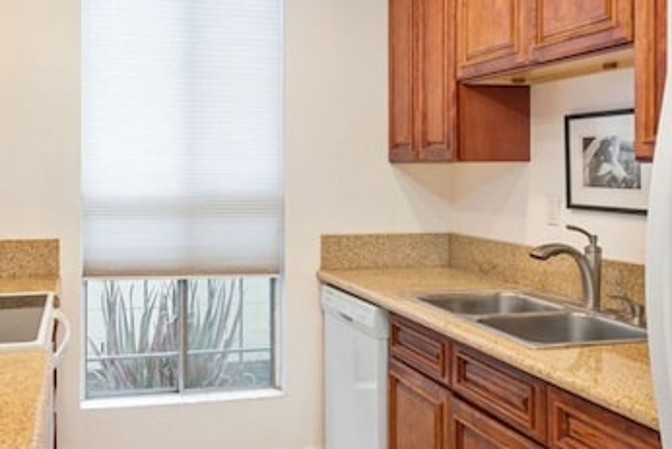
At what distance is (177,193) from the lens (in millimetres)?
3033

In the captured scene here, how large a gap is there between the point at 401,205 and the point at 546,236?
74 centimetres

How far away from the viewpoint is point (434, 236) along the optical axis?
3.44 metres

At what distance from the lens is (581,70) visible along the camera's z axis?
2.52 meters

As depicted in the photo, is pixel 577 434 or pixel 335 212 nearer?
pixel 577 434

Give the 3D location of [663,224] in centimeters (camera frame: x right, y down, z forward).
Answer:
(52, 0, 124)

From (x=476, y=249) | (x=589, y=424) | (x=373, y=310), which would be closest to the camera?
(x=589, y=424)

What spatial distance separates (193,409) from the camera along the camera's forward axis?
10.2ft

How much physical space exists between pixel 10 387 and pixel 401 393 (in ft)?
4.96

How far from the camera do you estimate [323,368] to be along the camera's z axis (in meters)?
3.31

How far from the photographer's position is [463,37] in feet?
9.04

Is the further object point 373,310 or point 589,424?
point 373,310

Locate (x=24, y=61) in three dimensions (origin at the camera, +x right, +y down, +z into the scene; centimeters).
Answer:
(-126, -66, 276)

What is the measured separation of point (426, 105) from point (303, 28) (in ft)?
2.15

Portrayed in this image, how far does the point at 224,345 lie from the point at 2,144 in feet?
4.29

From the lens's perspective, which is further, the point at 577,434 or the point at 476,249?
the point at 476,249

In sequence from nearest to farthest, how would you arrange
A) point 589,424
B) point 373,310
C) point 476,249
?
point 589,424 → point 373,310 → point 476,249

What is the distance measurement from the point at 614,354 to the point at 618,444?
12.9 inches

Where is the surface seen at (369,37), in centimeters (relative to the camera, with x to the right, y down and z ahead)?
(15, -85, 329)

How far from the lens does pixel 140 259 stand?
3.00 meters

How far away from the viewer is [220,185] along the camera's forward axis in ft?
10.2

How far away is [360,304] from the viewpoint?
9.32ft

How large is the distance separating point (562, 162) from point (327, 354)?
4.17 ft
